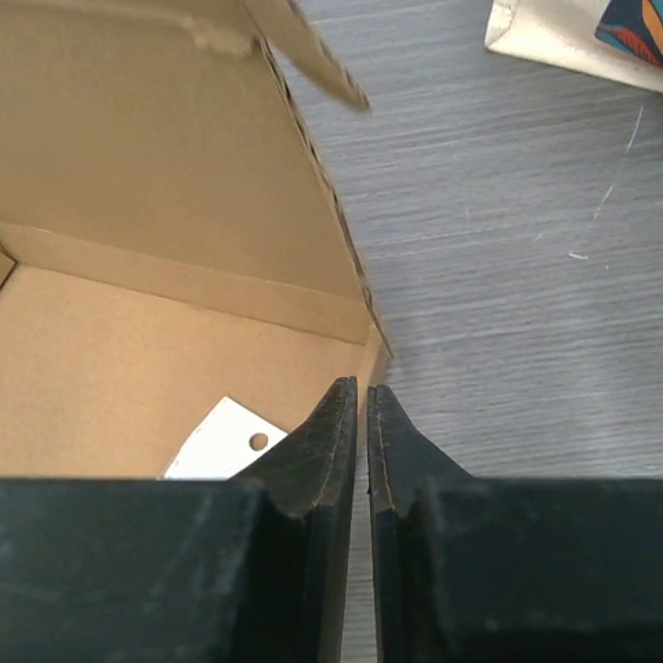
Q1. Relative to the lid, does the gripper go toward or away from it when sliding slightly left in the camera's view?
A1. toward

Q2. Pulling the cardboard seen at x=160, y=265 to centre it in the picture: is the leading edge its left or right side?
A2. right

